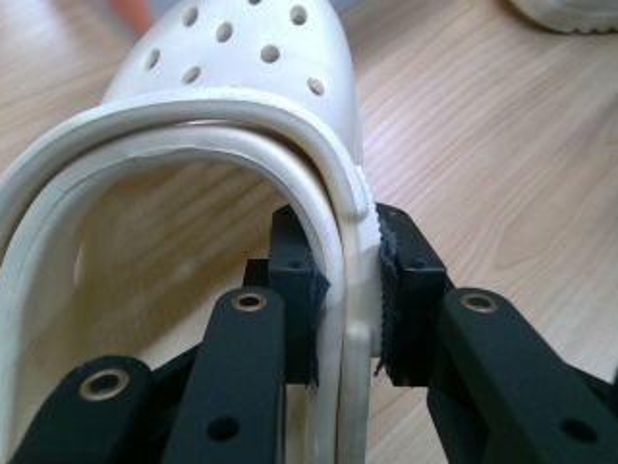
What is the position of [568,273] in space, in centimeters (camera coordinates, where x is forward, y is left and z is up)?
(22.1, -13.5, -2.2)

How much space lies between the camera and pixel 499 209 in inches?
9.03

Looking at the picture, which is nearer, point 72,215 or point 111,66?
point 72,215

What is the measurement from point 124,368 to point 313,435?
4.9cm

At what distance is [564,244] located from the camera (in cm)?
22.9

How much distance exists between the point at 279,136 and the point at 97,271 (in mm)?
129

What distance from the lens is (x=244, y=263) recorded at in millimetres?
189

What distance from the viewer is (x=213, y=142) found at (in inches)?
3.23

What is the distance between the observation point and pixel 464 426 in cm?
6.9

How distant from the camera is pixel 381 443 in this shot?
0.560 ft

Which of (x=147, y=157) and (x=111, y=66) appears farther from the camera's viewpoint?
(x=111, y=66)

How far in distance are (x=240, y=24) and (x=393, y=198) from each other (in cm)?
11.8

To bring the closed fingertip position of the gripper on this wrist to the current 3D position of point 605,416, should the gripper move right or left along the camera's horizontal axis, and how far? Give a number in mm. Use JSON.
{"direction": "right", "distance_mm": 30}

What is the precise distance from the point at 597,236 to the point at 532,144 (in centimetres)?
6.4

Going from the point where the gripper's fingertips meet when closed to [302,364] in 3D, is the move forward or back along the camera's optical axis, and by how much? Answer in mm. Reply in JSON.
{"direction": "back", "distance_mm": 30}

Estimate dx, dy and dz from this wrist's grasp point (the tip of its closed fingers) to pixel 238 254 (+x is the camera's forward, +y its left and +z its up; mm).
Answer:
(78, 39, -4)

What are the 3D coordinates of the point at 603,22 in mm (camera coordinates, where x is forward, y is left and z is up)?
(299, -206, 147)

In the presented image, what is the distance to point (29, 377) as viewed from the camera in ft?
0.318

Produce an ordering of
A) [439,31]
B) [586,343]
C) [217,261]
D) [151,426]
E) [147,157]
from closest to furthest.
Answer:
[151,426], [147,157], [217,261], [586,343], [439,31]

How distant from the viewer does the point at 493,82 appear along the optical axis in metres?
0.269

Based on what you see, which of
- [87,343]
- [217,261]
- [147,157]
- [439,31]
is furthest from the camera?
[439,31]

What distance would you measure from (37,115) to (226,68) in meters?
0.137

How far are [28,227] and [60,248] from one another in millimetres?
12

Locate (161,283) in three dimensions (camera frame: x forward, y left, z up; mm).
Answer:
(179, 64, -22)

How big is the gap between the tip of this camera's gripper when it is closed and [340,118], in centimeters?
3.7

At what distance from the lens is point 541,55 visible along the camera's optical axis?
289 millimetres
